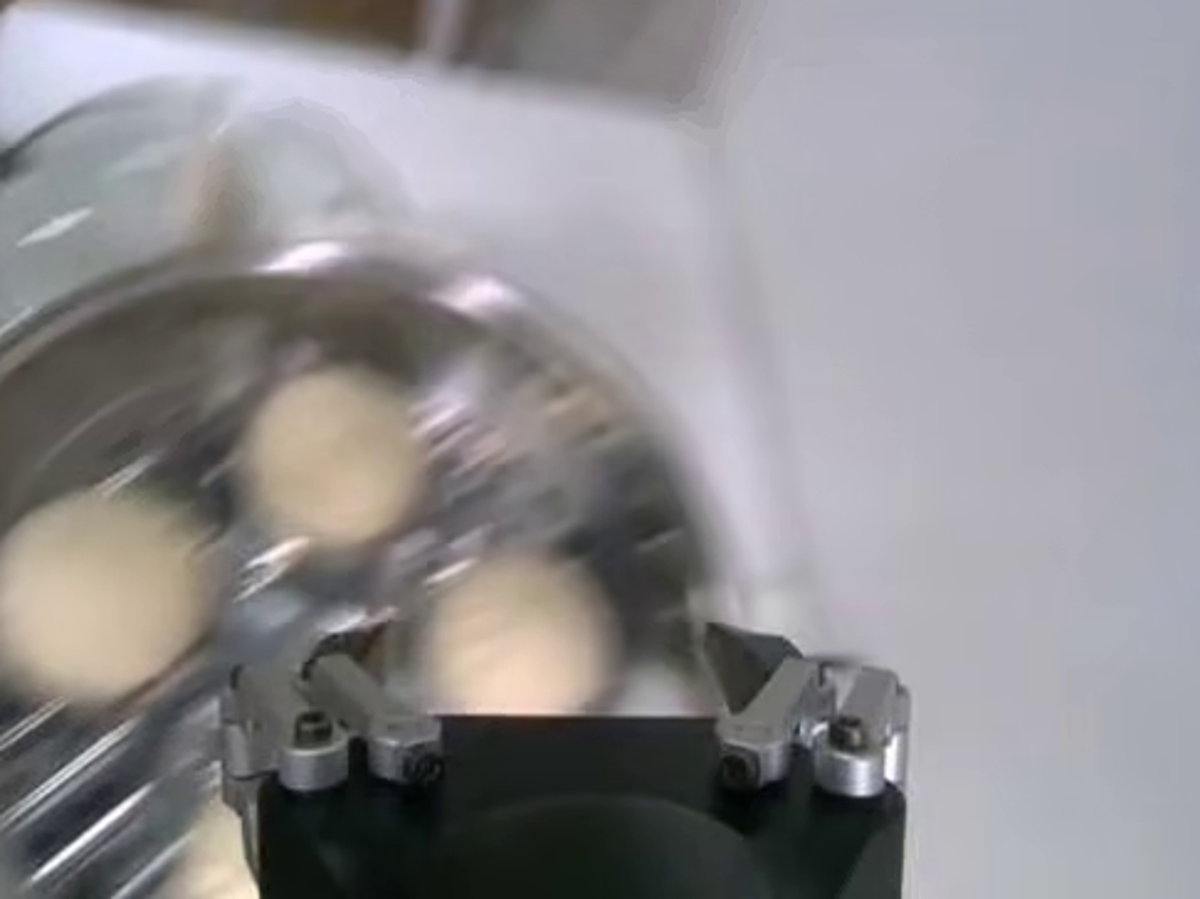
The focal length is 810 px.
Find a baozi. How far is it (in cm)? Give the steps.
Location: (512, 628)
Endpoints: (428, 632), (613, 632)
Size in pixels = 613 - 428 = 185 px
Actual size ≈ 7.2 cm
Distance from the camera = focal length × actual size / size in pixels = 810 × 7.2 / 185 = 31.5 cm
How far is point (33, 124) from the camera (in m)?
0.589
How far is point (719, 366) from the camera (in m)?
0.645
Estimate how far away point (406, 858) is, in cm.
12.3
